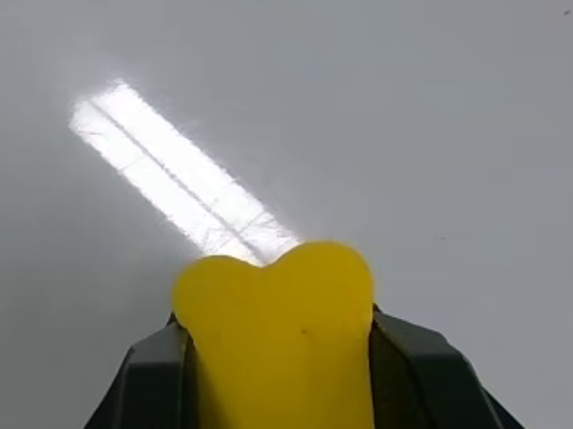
is point (282, 162) nearer to camera compared to point (398, 419)
=> no
What's the camera depth reading for point (458, 421)? A rough figure will do. Reply in plain English.
=> The distance from the camera to point (458, 421) is 7 centimetres.
Which is farther out, point (158, 353) or point (508, 273)? Reply in plain English.
=> Out of point (158, 353) and point (508, 273), the one further from the camera is point (508, 273).
I'm trying to figure out how much farther back point (274, 135) is than point (251, 424). Any idea? A rough figure will do. Reply in plain English.
=> With point (251, 424) set to zero depth, point (274, 135) sits at 5 centimetres.
